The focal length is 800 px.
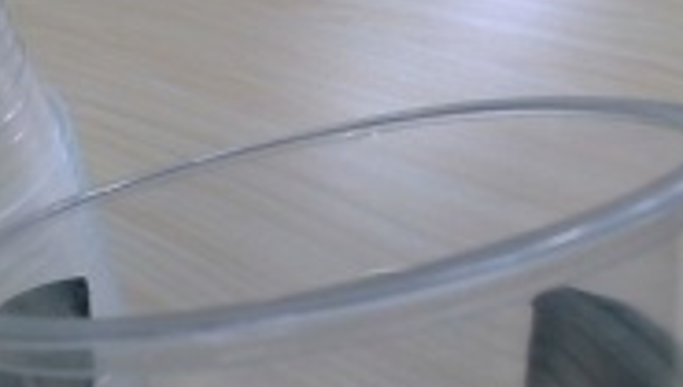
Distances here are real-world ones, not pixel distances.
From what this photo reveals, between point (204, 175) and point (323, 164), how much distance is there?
2.4cm

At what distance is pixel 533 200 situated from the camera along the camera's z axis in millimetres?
135

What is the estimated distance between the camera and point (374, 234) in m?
0.162

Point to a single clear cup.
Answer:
(330, 385)

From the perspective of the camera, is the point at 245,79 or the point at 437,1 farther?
the point at 437,1

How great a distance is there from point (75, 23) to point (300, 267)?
12.39 inches

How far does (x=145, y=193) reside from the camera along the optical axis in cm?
15.9

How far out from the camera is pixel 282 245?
0.165 meters

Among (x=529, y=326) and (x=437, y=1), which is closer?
(x=529, y=326)

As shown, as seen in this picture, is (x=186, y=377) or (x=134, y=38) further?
(x=134, y=38)

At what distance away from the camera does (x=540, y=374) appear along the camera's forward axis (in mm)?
63

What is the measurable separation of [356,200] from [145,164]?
0.179 metres

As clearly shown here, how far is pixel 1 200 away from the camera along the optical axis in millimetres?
154

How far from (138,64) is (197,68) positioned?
30mm

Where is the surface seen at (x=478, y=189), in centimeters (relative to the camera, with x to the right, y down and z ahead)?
(2.3, 0.0, 14.6)

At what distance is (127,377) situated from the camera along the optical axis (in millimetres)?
61

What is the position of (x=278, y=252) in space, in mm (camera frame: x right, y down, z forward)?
(-13, 12, 165)

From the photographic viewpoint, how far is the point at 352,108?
352mm
